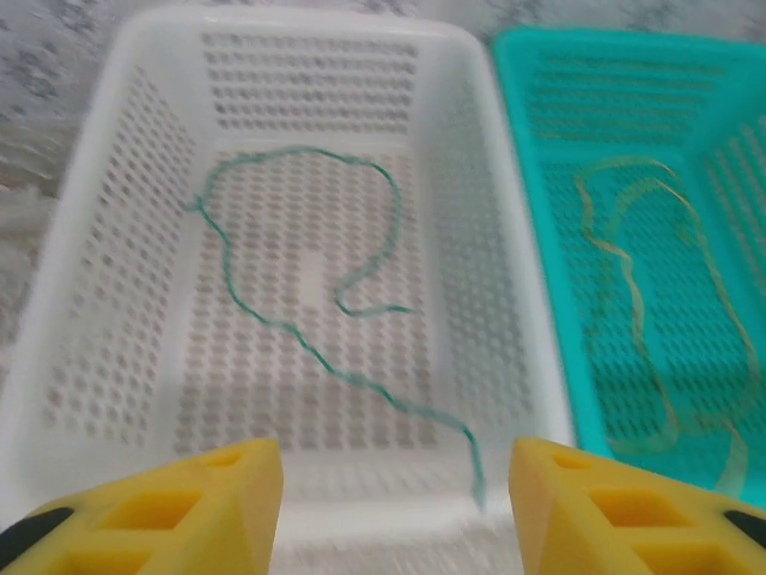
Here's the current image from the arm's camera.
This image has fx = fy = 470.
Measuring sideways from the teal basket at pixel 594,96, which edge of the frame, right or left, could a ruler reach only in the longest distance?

left

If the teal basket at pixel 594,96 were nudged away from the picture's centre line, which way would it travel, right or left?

right

